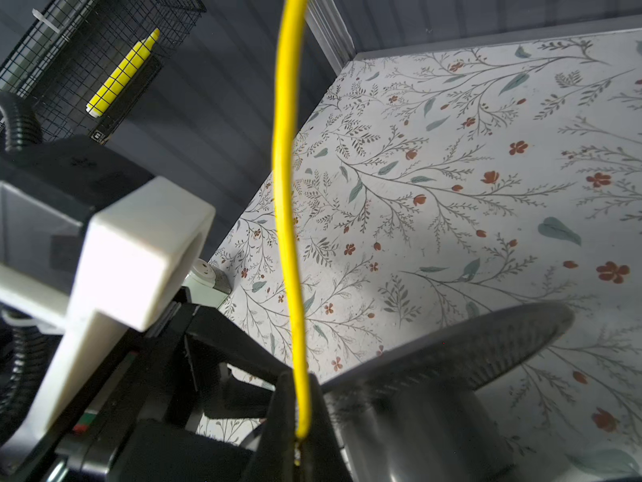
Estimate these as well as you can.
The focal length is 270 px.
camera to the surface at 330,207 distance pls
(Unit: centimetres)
42.7
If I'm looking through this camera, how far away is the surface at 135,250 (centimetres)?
5.9
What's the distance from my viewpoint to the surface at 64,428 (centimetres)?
8.6
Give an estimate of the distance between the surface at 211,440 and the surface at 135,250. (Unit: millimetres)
76
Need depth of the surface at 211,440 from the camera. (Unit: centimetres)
9.7
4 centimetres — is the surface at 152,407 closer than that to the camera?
no
